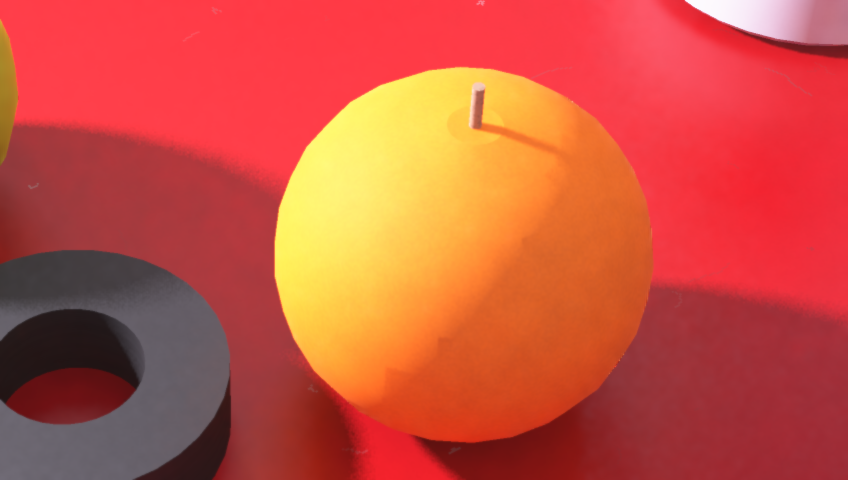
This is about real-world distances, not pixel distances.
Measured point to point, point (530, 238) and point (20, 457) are 111 millimeters apart.
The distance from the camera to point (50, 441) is 434 millimeters.
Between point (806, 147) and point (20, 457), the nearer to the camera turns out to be point (20, 457).
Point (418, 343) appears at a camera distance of 418 millimeters.
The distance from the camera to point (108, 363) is 470 millimeters.
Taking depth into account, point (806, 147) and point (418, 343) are 157 millimeters apart.
